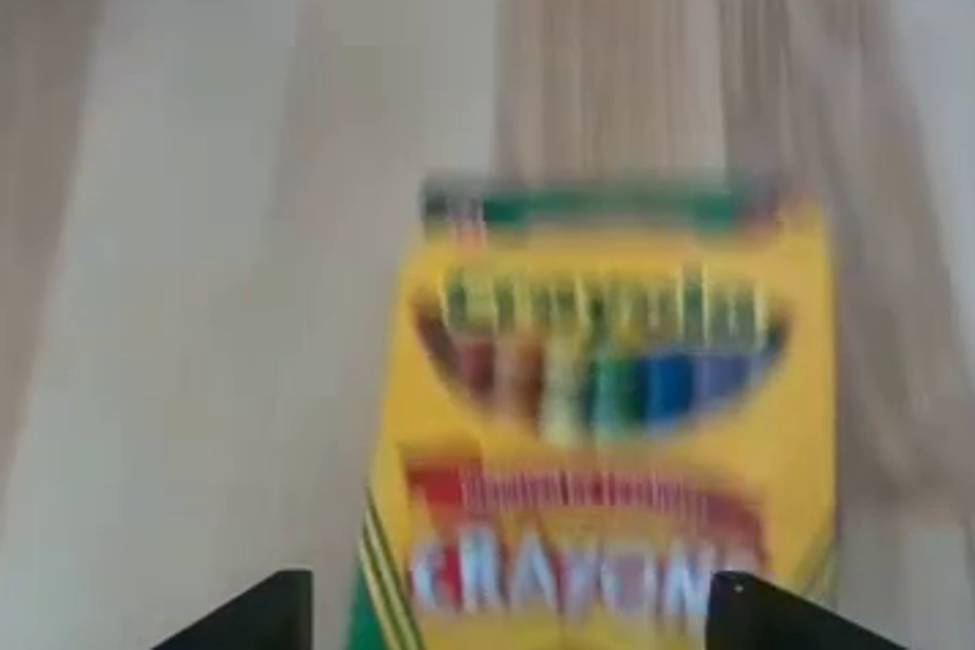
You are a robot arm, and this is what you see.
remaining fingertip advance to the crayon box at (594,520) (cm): 1
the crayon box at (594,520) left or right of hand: right
